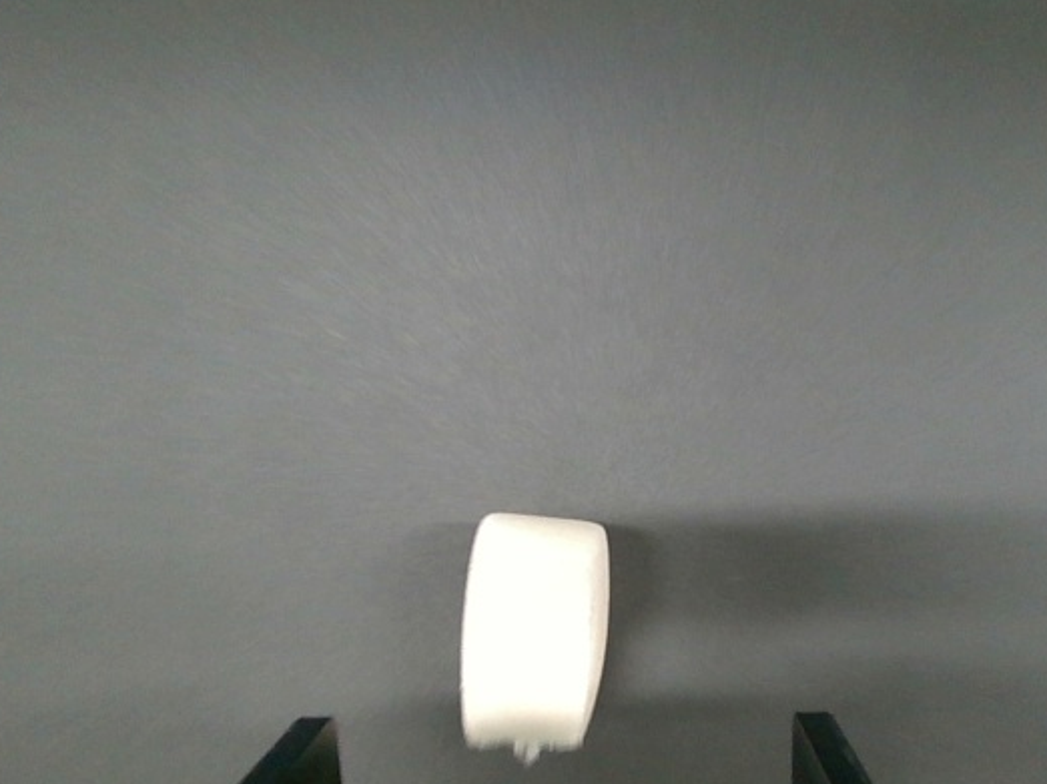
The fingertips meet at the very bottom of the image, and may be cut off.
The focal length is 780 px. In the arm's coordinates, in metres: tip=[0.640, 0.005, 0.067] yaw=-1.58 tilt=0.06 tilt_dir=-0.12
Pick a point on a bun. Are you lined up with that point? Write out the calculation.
Bun: pixel (538, 630)
Spot straight below the gripper: (576, 715)
Gap right in the picture ≈ -0.009 m
Gap up in the picture ≈ 0.022 m
Picture right, in the arm's axes = (cos(yaw), sin(yaw)) = (cos(-1.58), sin(-1.58)) = (-0.009, -1.000)
Picture up, in the arm's axes = (-sin(yaw), cos(yaw)) = (1.000, -0.009)
Move = gap right × picture right + gap up × picture up = -0.009 × (-0.009, -1.000) + 0.022 × (1.000, -0.009) = (0.022, 0.009) m
Goal = tip + move = (0.640, 0.005) + (0.022, 0.009) = (0.662, 0.014) m
Length of the move = √(0.022² + 0.009²) = 0.024 m
Lined up (within 0.02 m)? 0.024 ≥ 0.02, so no
